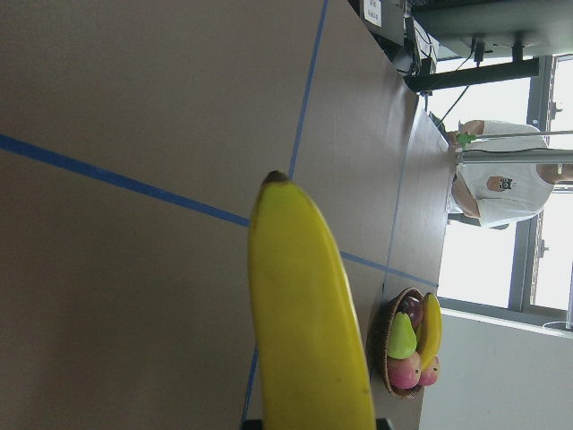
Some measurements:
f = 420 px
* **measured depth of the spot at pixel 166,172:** 41.4 cm.
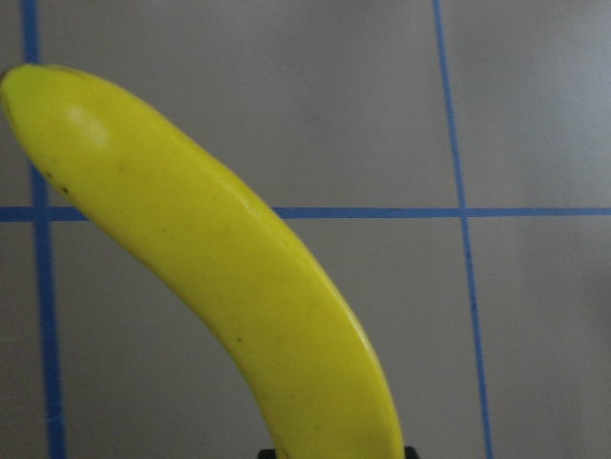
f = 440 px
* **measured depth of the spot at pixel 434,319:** 45.7 cm.
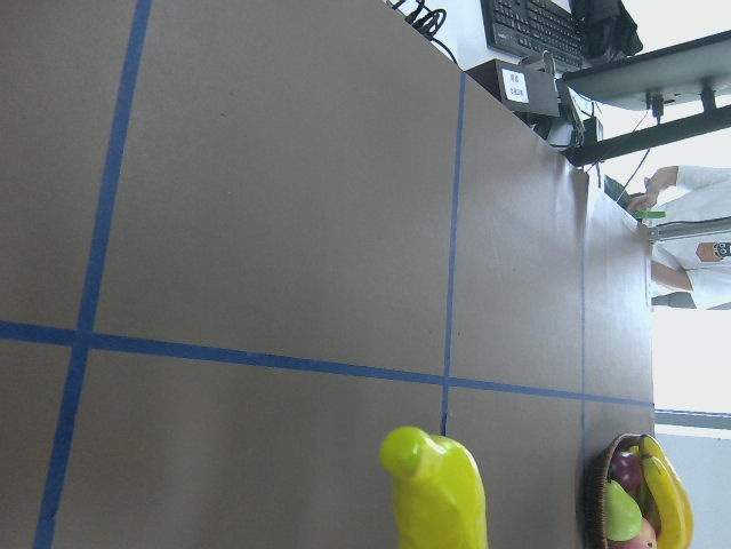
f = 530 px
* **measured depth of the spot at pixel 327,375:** 47.4 cm.
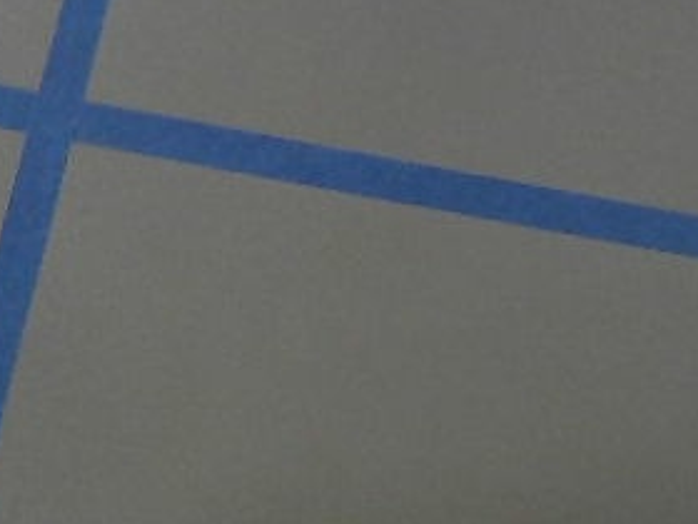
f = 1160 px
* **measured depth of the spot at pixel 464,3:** 27.4 cm.
